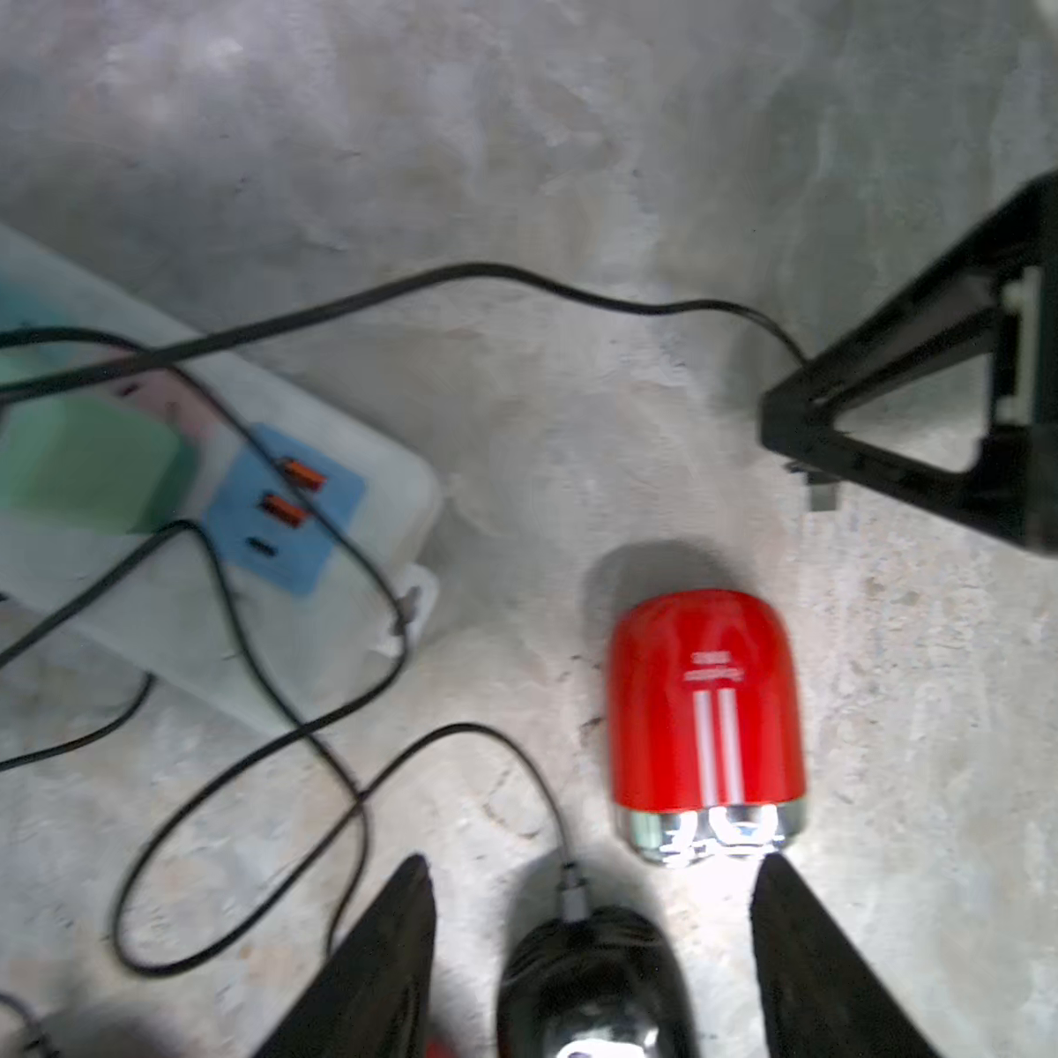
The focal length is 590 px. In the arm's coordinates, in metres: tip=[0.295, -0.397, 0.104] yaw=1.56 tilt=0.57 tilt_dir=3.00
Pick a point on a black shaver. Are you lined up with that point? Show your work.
Black shaver: pixel (591, 989)
Going straight down, the gripper lands at: (568, 739)
Error right in the picture ≈ 0.005 m
Error up in the picture ≈ -0.055 m
Picture right, in the arm's axes = (cos(yaw), sin(yaw)) = (cos(1.56), sin(1.56)) = (0.011, 1.000)
Picture up, in the arm's axes = (-sin(yaw), cos(yaw)) = (-1.000, 0.011)
Move = error right · picture right + error up · picture up = 0.005 · (0.011, 1.000) + (-0.055) · (-1.000, 0.011) = (0.055, 0.004) m
Target = tip + move = (0.295, -0.397) + (0.055, 0.004) = (0.350, -0.393) m
Distance to move = √(0.055² + 0.004²) = 0.055 m
Lined up (within 0.02 m)? 0.055 ≥ 0.02, so no
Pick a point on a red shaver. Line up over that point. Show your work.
Red shaver: pixel (710, 716)
Going straight down, the gripper lands at: (568, 739)
Error right in the picture ≈ 0.037 m
Error up in the picture ≈ 0.011 m
Picture right, in the arm's axes = (cos(yaw), sin(yaw)) = (cos(1.56), sin(1.56)) = (0.011, 1.000)
Picture up, in the arm's axes = (-sin(yaw), cos(yaw)) = (-1.000, 0.011)
Move = error right · picture right + error up · picture up = 0.037 · (0.011, 1.000) + 0.011 · (-1.000, 0.011) = (-0.011, 0.037) m
Target = tip + move = (0.295, -0.397) + (-0.011, 0.037) = (0.284, -0.360) m
Distance to move = √((-0.011)² + 0.037²) = 0.039 m
Lined up to begin with (within 0.02 m)? 0.039 ≥ 0.02, so no
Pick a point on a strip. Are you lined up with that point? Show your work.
Strip: pixel (388, 513)
Going straight down, the gripper lands at: (568, 739)
Error right in the picture ≈ -0.050 m
Error up in the picture ≈ 0.062 m
Picture right, in the arm's axes = (cos(yaw), sin(yaw)) = (cos(1.56), sin(1.56)) = (0.011, 1.000)
Picture up, in the arm's axes = (-sin(yaw), cos(yaw)) = (-1.000, 0.011)
Move = error right · picture right + error up · picture up = -0.050 · (0.011, 1.000) + 0.062 · (-1.000, 0.011) = (-0.063, -0.049) m
Target = tip + move = (0.295, -0.397) + (-0.063, -0.049) = (0.232, -0.446) m
Distance to move = √((-0.063)² + (-0.049)²) = 0.080 m
Lined up (within 0.02 m)? 0.080 ≥ 0.02, so no
